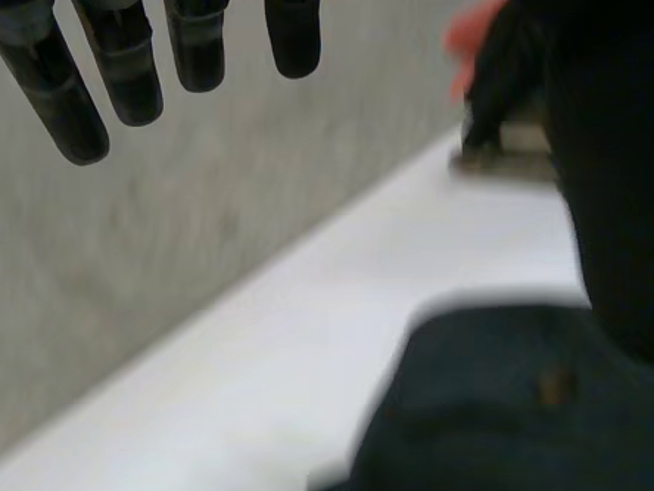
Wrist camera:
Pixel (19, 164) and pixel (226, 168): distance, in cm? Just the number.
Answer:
22.6
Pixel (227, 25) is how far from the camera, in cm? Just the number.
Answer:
70.3
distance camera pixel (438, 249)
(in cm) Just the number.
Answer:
53.4
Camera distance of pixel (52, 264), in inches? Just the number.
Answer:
23.3
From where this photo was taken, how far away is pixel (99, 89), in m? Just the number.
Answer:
0.615
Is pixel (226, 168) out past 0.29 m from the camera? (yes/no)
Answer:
Yes
